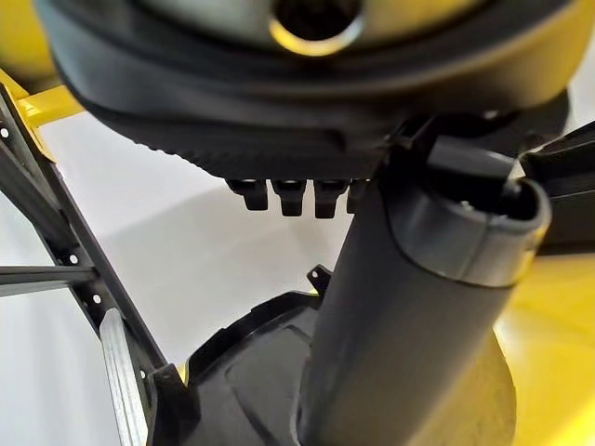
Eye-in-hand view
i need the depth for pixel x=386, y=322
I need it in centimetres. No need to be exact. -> 7 centimetres.
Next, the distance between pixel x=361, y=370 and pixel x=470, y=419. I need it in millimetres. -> 62 millimetres.
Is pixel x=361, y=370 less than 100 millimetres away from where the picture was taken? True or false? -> True.
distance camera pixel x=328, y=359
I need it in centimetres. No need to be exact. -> 9 centimetres.
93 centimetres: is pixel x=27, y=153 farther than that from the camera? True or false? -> False.
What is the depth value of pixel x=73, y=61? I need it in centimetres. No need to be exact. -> 5 centimetres.
